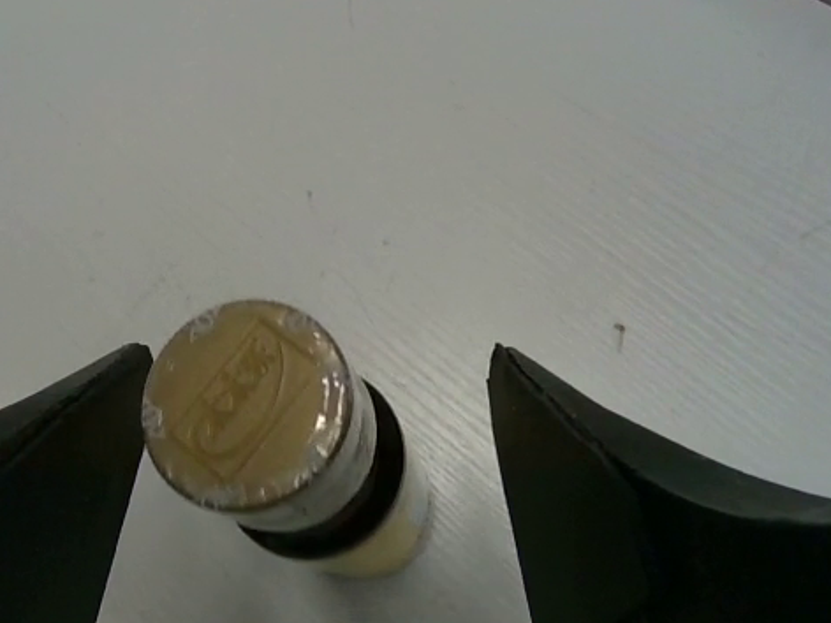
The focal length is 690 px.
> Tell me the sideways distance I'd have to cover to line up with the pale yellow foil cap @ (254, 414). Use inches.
Best guess: 0.2 in left.
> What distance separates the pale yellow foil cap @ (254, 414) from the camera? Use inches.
About 3.4 in from the camera.
